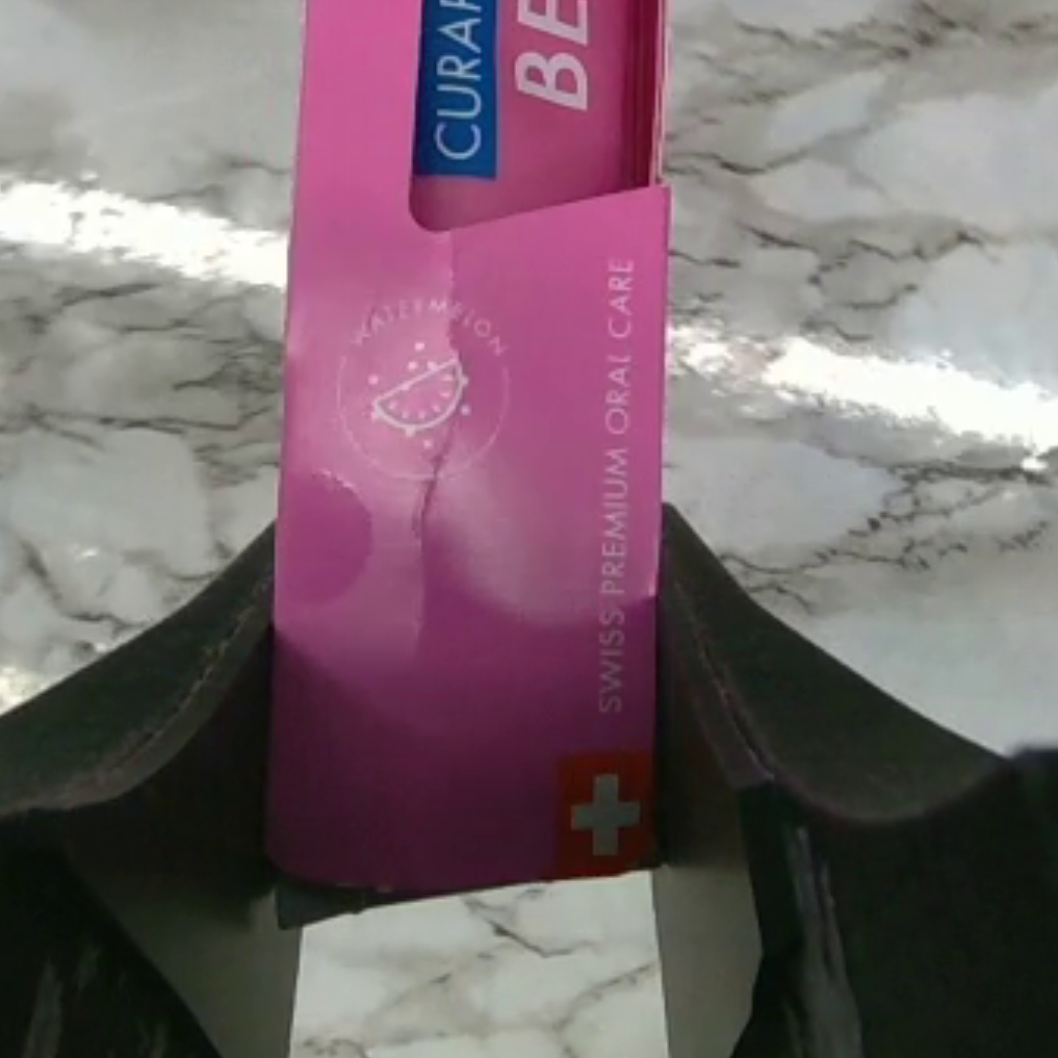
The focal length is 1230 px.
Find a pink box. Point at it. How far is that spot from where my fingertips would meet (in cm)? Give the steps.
Where the fingertips would meet: at (482, 537), depth ≈ 14.9 cm
Pink box: at (479, 257), depth ≈ 10.9 cm
Ahead = object depth - fingertip depth = 10.9 - 14.9 = -4.0 cm
Right of the fingertips ≈ 0.1 cm
Down from the fingertips ≈ -3.0 cm
Distance = sqrt(ahead^2 + right^2 + down^2) = sqrt((-4.0)^2 + 0.1^2 + (-3.0)^2) = 5.0 cm
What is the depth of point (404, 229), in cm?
10.8
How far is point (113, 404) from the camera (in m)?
0.252
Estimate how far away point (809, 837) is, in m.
0.050
